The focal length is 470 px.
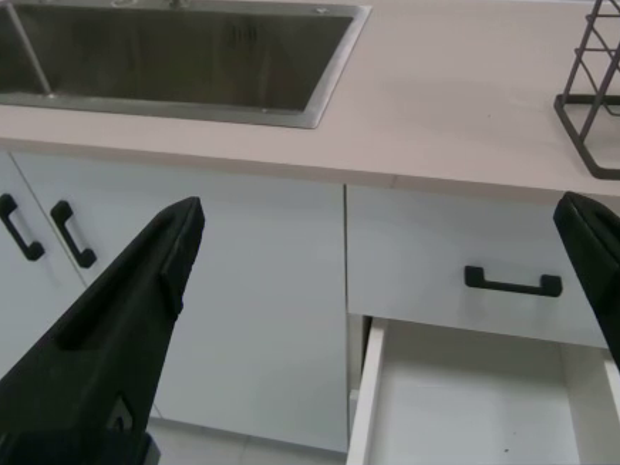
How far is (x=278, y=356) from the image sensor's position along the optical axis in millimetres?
680

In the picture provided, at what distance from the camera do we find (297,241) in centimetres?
52.2

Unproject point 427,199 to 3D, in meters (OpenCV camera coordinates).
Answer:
(0.114, -0.031, 0.445)

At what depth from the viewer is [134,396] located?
9.0cm

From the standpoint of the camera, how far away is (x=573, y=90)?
528mm

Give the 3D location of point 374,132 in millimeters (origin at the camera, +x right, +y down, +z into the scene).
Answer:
(66, -101, 475)

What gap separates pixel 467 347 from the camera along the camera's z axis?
72.2cm

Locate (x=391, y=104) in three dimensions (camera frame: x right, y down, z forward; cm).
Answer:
(9.2, -14.3, 52.2)

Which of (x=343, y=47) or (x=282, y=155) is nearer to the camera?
(x=282, y=155)

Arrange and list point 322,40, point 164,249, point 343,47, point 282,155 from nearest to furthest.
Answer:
point 164,249 → point 282,155 → point 343,47 → point 322,40

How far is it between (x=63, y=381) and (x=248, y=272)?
19.81 inches

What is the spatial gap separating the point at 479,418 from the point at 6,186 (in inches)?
26.80

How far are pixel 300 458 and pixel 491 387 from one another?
0.431 meters

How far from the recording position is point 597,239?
0.105 metres

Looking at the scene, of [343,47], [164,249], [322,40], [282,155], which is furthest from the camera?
[322,40]

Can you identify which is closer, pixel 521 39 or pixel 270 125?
pixel 270 125

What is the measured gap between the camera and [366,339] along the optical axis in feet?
2.116

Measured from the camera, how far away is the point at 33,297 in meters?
0.729

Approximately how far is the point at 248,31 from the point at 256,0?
9.4 centimetres

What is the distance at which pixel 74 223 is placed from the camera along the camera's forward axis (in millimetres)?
592

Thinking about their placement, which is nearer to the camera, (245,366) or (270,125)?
(270,125)

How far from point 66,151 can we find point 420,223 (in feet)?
1.199
